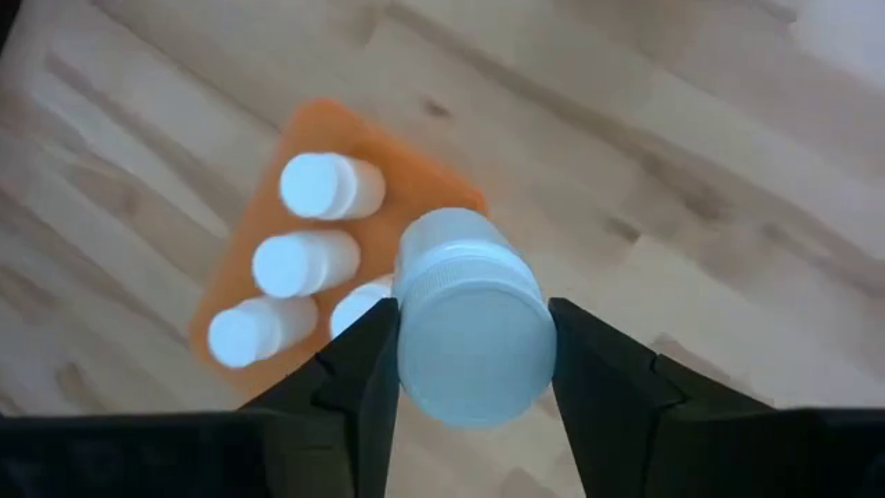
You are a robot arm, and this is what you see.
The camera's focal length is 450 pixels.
the white bottle near (266, 324) len: 72 mm.
